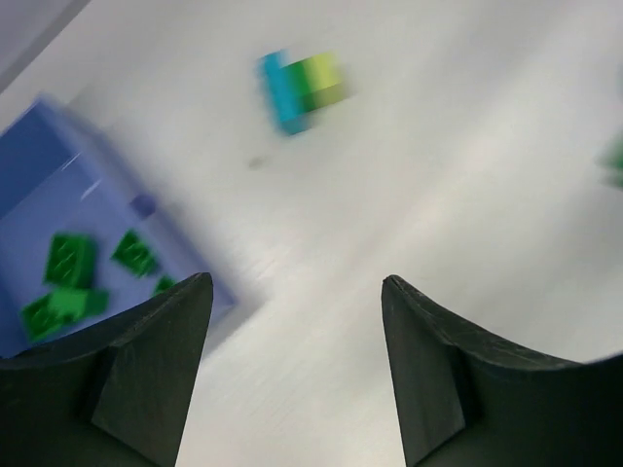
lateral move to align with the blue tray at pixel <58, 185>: Left: 0.236 metres.
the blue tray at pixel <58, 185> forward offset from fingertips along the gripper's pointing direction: 0.188 metres.
